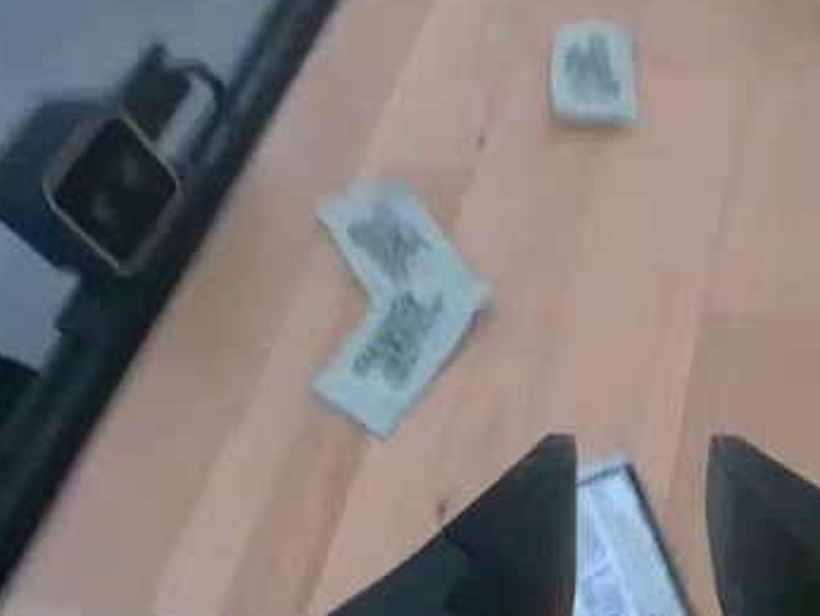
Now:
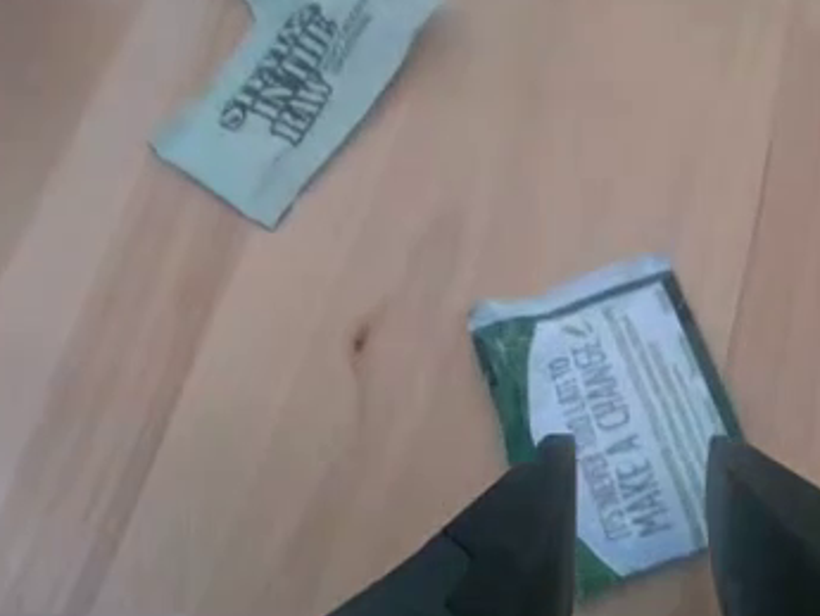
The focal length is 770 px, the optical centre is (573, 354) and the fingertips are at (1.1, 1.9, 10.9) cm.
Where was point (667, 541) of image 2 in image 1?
out of view
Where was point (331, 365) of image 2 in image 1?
[425, 525]
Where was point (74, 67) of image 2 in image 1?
[257, 334]
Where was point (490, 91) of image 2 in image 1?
[520, 351]
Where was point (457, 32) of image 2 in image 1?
[499, 313]
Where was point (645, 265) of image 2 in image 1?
[615, 459]
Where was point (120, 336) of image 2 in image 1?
[291, 511]
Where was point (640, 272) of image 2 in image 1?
[612, 464]
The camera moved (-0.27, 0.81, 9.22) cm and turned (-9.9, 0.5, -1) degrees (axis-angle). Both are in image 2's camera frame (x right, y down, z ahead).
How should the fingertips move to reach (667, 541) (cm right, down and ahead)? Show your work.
Same point in image 1: out of view, so can't triangulate
Depth: about 12.0 cm
Right of the camera = (x - centre x) * depth / focal length = (667 - 573) * 12.0 / 770 = 1.5 cm
Down from the camera = (y - centre y) * depth / focal length = (541 - 354) * 12.0 / 770 = 2.9 cm
From the fingertips = (right, down, depth) - fingertips = (1.5, 2.9, 12.0) - (1.1, 1.9, 10.9) = (0.4, 1.0, 1.1) cm
Is that point where the fingertips would close? maybe
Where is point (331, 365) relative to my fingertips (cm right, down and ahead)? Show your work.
Same point in image 1: (425, 525)
Lens distortion: small
With the camera's turn undone = (425, 525) rotated by (9.9, -0.5, 1) degrees = (420, 387)
Shift in x = 420 - 331 = 89 px
Pixels from centre = 420 - 573 = -153 px
Depth = (focal length * move right - pixels from centre * move ahead) / shift = (770 * (-0.27) - (-153) * 9.22) / 89 = (-207.9 - (-1410.66)) / 89 = 1202.76 / 89 = 13.5 cm
Right of the camera = (x - centre x) * depth / focal length = (331 - 573) * 13.5 / 770 = -4.2 cm
Down from the camera = (y - centre y) * depth / focal length = (365 - 354) * 13.5 / 770 = 0.2 cm
From the fingertips = (right, down, depth) - fingertips = (-4.2, 0.2, 13.5) - (1.1, 1.9, 10.9) = (-5.3, -1.7, 2.6) cm
Is that point where the fingertips would close? no
